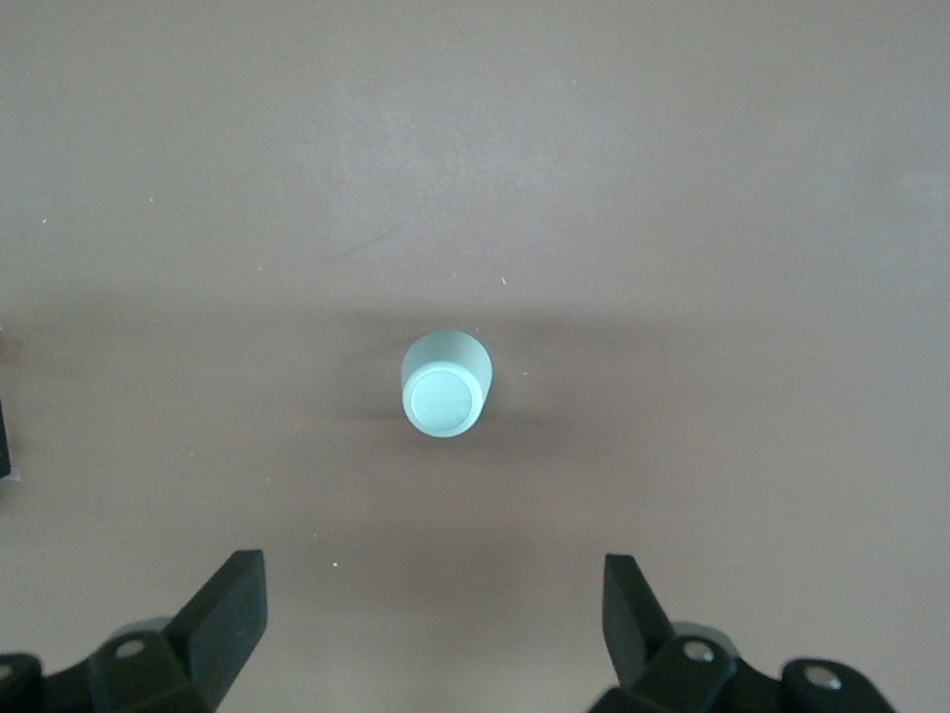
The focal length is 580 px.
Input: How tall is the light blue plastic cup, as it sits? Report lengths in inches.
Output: About 3.3 inches
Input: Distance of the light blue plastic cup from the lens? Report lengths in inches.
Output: About 15.7 inches
